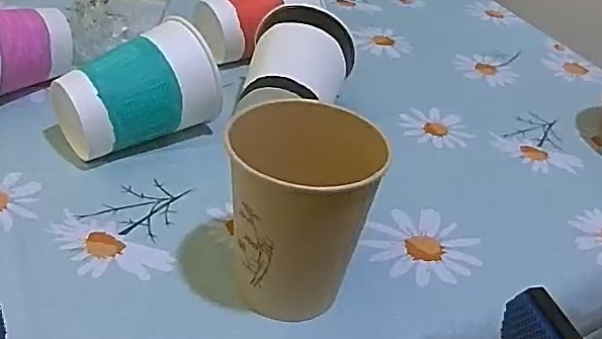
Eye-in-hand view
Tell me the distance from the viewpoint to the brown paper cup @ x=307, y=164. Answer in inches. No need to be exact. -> roughly 12 in
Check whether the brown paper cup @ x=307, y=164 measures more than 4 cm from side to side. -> yes
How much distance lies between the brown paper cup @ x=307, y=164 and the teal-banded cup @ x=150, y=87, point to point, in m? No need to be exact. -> roughly 0.12 m
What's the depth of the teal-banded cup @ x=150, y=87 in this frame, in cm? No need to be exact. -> roughly 37 cm
